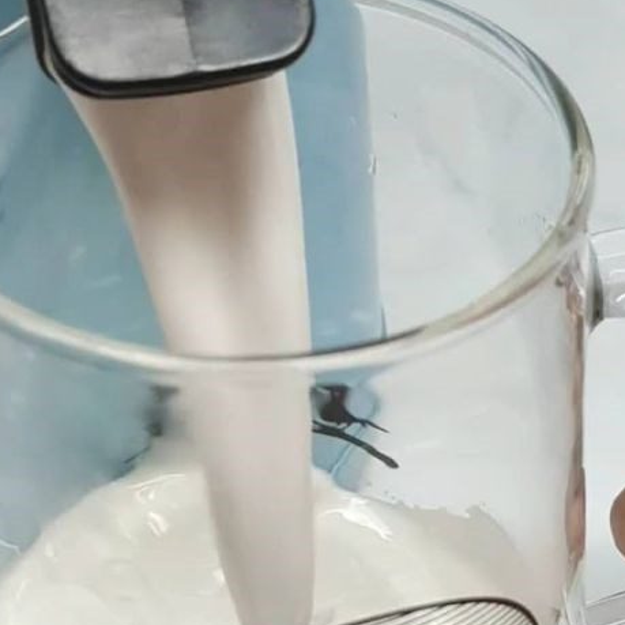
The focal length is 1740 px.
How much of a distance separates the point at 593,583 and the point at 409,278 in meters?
0.11

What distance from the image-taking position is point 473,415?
27 cm

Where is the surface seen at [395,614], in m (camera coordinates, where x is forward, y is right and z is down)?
(0.26, 0.01, 0.05)

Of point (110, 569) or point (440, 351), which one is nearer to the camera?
point (440, 351)

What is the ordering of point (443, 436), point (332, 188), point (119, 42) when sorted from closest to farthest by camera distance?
point (119, 42)
point (443, 436)
point (332, 188)

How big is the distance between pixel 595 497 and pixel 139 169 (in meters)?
0.22

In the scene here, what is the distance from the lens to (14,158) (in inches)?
13.0

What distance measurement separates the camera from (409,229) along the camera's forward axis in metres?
0.35

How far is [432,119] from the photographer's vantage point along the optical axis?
33cm

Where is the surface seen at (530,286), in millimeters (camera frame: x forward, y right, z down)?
(245, 31, -4)

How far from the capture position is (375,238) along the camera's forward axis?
362 mm

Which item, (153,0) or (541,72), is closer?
(153,0)

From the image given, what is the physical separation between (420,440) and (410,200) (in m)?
0.09

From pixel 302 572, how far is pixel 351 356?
0.18 feet

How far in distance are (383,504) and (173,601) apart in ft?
0.13

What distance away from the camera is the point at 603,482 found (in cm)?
44

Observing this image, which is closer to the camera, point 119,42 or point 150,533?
point 119,42

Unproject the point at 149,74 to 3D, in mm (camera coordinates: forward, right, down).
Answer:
(230, -22, -31)

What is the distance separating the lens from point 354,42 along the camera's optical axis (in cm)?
33

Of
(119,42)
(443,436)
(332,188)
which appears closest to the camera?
(119,42)

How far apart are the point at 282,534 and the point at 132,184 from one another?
0.06 meters

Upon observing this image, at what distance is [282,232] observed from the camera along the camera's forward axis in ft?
0.86

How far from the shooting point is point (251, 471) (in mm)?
260
